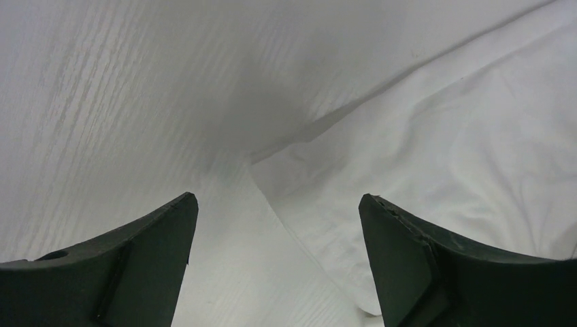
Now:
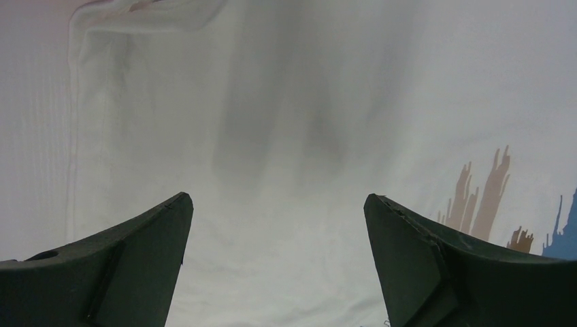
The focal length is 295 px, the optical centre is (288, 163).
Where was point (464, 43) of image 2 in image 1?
out of view
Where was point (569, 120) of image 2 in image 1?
out of view
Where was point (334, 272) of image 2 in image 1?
[476, 119]
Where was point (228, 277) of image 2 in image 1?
[365, 92]
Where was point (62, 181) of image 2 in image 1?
out of view
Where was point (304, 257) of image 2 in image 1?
[459, 85]
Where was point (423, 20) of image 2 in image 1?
out of view
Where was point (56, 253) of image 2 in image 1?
on the gripper
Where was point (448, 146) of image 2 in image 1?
out of view
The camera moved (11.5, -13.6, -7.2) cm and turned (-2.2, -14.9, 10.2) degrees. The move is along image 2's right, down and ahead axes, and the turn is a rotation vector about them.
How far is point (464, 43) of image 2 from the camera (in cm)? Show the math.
Match in image 1: out of view, so can't triangulate
Depth ≈ 15.2 cm
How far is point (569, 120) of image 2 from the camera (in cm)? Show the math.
Match in image 1: out of view, so can't triangulate
Depth ≈ 17.1 cm
